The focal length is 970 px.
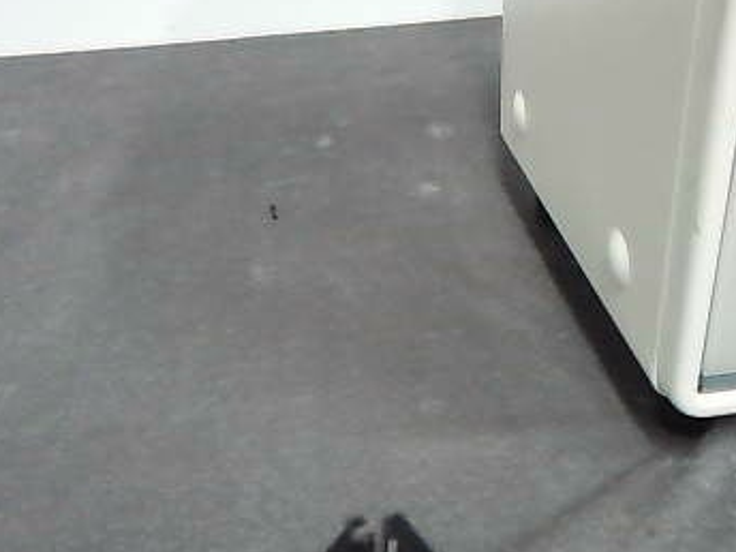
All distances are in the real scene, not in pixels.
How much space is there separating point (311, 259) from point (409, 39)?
0.302 metres

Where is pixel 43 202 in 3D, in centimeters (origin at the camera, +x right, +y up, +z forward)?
(-16.1, 3.6, 48.7)

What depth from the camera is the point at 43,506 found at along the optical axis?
29.9 cm

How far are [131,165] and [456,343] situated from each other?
23.9cm

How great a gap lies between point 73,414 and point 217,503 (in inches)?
2.91

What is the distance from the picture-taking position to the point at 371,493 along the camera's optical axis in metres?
0.294

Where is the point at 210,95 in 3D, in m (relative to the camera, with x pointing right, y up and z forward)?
(-0.096, 0.111, 0.602)

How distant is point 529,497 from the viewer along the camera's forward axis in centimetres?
28.8

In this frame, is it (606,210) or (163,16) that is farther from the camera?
(163,16)

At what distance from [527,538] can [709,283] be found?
3.44 inches

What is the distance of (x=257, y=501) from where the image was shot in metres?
0.295

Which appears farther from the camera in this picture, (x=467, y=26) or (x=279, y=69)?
(x=467, y=26)

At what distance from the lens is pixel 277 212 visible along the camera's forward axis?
462 mm

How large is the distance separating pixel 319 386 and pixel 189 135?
253 millimetres

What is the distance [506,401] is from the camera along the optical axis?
1.077 ft

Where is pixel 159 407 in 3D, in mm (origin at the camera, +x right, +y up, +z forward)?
(-73, -46, 338)

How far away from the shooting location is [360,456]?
0.309 metres

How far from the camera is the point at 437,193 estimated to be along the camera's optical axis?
1.540 feet

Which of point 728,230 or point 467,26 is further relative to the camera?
point 467,26

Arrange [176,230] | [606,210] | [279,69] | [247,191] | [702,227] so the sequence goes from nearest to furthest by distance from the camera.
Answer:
[702,227] → [606,210] → [176,230] → [247,191] → [279,69]

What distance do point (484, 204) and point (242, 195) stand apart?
4.68 inches

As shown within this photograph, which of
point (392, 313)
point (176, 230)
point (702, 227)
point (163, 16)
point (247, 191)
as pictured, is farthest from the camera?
point (163, 16)

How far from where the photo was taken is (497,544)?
10.75 inches
